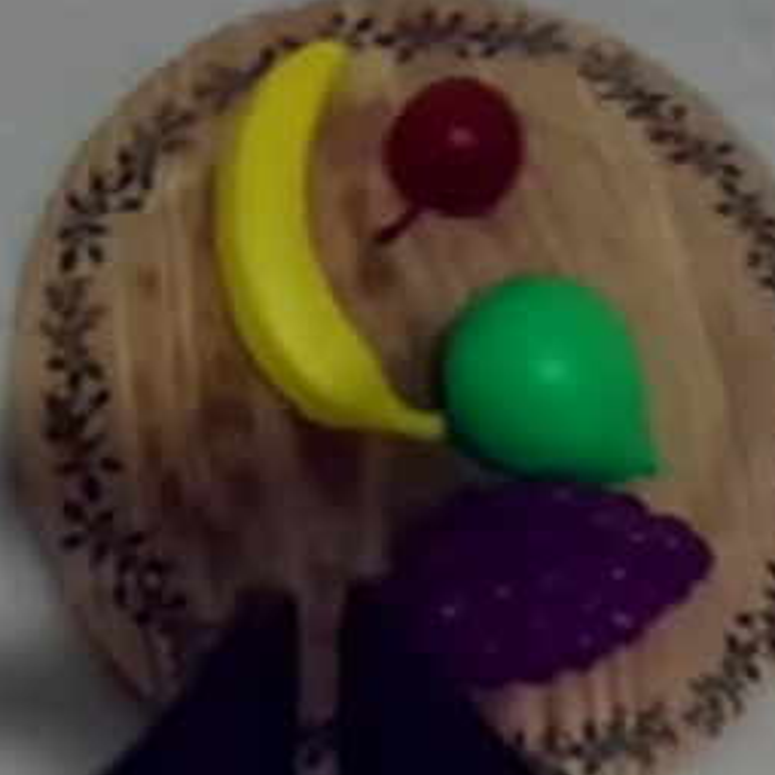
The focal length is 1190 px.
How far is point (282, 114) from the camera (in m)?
0.394
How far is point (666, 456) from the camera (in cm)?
40.8
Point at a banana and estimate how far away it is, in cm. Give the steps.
Pixel: (306, 346)
Opposite edges: (262, 81), (353, 430)
Apparent span = sqrt((353 - 262)^2 + (430 - 81)^2) = 361 px
True span: about 12.4 cm
Distance = focal length * true span / apparent span = 1190 * 12.4 / 361 = 40.9 cm
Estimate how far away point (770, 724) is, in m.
0.396
